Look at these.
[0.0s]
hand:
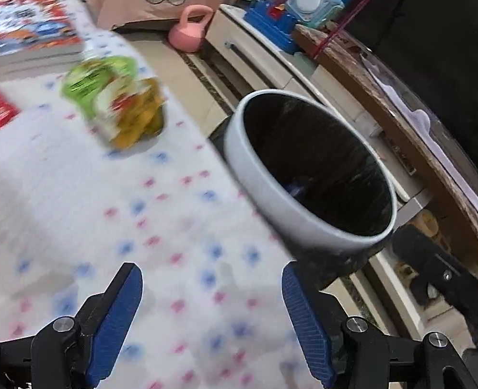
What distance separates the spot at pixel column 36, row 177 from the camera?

around 112 mm

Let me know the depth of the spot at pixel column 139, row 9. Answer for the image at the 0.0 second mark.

around 1092 mm

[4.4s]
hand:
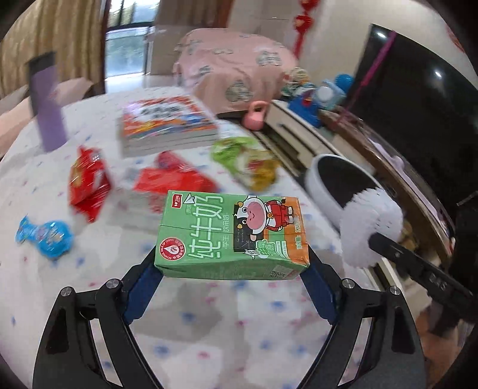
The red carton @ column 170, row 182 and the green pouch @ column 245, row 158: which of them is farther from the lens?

the green pouch

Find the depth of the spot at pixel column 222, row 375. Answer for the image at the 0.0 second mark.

around 152 mm

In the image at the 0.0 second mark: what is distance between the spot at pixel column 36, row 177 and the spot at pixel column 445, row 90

around 1098 mm

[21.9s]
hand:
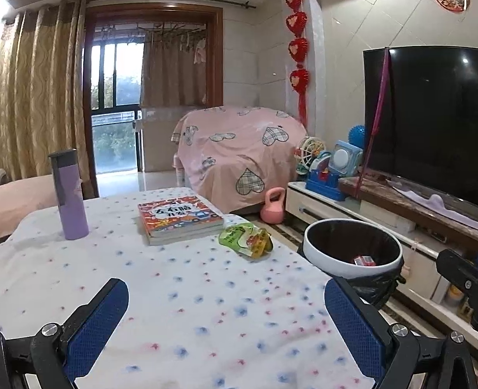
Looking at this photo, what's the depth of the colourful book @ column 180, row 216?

around 510 mm

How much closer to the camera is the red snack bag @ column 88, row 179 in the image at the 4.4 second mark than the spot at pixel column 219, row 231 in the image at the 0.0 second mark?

64 mm

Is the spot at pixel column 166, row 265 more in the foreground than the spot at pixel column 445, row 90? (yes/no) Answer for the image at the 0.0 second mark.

yes

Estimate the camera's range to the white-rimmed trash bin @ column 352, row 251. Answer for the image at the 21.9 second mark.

around 496 mm

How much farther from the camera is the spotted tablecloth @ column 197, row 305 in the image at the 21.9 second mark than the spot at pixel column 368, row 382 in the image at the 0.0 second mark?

234 mm

